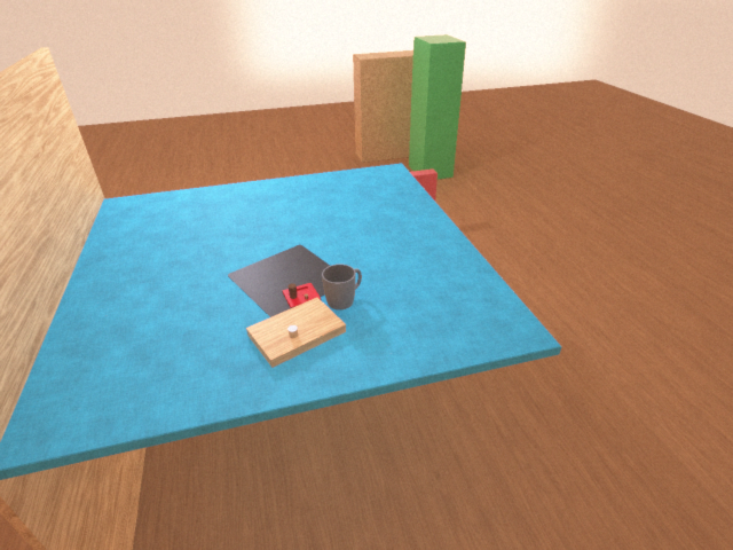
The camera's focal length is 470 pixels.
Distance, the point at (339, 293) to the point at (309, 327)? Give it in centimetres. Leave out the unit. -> 11.2
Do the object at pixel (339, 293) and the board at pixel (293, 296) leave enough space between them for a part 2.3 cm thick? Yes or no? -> No.
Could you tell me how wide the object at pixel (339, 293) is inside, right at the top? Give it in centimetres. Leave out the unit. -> 7.8
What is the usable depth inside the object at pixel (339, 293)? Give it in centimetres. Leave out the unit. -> 8.2
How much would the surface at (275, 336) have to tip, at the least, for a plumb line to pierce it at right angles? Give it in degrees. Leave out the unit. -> 0
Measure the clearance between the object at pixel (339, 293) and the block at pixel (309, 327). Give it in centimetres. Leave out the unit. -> 1.4
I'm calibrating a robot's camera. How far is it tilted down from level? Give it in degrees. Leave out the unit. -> 35
